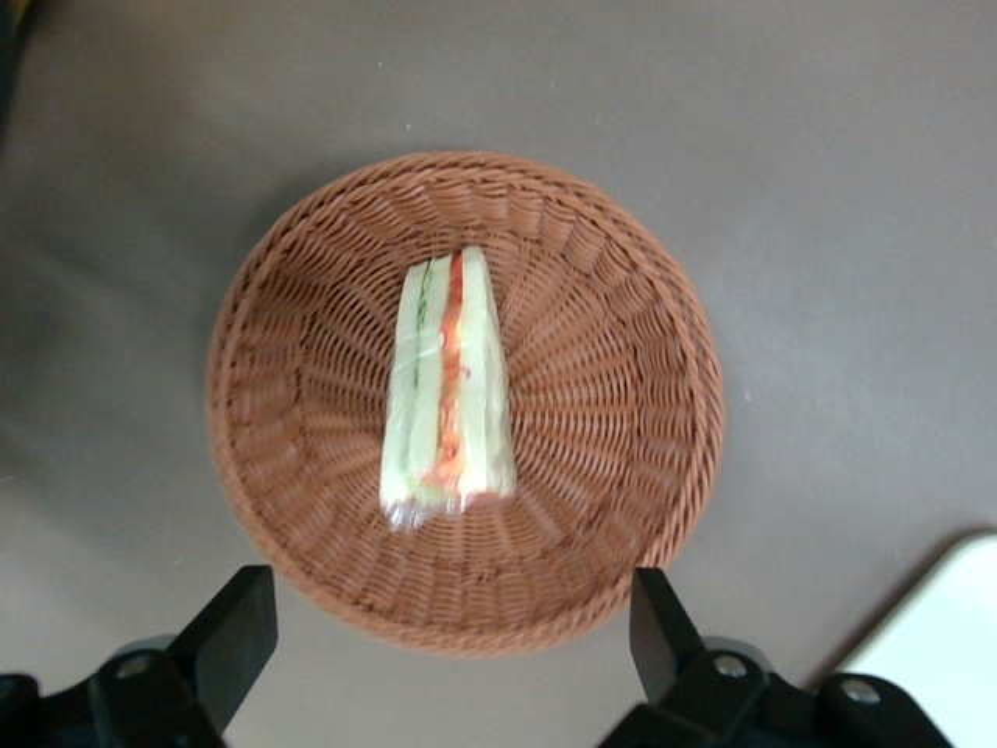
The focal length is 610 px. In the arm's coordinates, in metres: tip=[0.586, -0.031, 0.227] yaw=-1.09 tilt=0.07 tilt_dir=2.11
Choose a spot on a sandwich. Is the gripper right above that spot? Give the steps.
Sandwich: at (449, 391)
Where the gripper would land: (493, 452)
Offset right in the picture ≈ -0.021 m
Offset up in the picture ≈ 0.026 m
Picture right, in the arm's axes = (cos(yaw), sin(yaw)) = (cos(-1.09), sin(-1.09)) = (0.462, -0.887)
Picture up, in the arm's axes = (-sin(yaw), cos(yaw)) = (0.887, 0.462)
Move = offset right × picture right + offset up × picture up = -0.021 × (0.462, -0.887) + 0.026 × (0.887, 0.462) = (0.013, 0.031) m
Goal = tip + move = (0.586, -0.031) + (0.013, 0.031) = (0.599, 0.000) m
Distance to move = √(0.013² + 0.031²) = 0.034 m
Lined up (within 0.02 m)? 0.034 ≥ 0.02, so no
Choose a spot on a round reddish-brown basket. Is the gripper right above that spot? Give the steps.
Round reddish-brown basket: at (281, 314)
Where the gripper would land: (493, 452)
Offset right in the picture ≈ -0.132 m
Offset up in the picture ≈ 0.060 m
Picture right, in the arm's axes = (cos(yaw), sin(yaw)) = (cos(-1.09), sin(-1.09)) = (0.462, -0.887)
Picture up, in the arm's axes = (-sin(yaw), cos(yaw)) = (0.887, 0.462)
Move = offset right × picture right + offset up × picture up = -0.132 × (0.462, -0.887) + 0.060 × (0.887, 0.462) = (-0.008, 0.145) m
Goal = tip + move = (0.586, -0.031) + (-0.008, 0.145) = (0.578, 0.114) m
Distance to move = √((-0.008)² + 0.145²) = 0.145 m
Lined up (within 0.02 m)? 0.145 ≥ 0.02, so no
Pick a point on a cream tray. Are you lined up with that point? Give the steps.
Cream tray: at (943, 639)
Where the gripper would land: (493, 452)
Offset right in the picture ≈ 0.291 m
Offset up in the picture ≈ -0.160 m
Picture right, in the arm's axes = (cos(yaw), sin(yaw)) = (cos(-1.09), sin(-1.09)) = (0.462, -0.887)
Picture up, in the arm's axes = (-sin(yaw), cos(yaw)) = (0.887, 0.462)
Move = offset right × picture right + offset up × picture up = 0.291 × (0.462, -0.887) + (-0.160) × (0.887, 0.462) = (-0.007, -0.332) m
Goal = tip + move = (0.586, -0.031) + (-0.007, -0.332) = (0.579, -0.363) m
Distance to move = √((-0.007)² + (-0.332)²) = 0.332 m
Lined up (within 0.02 m)? 0.332 ≥ 0.02, so no
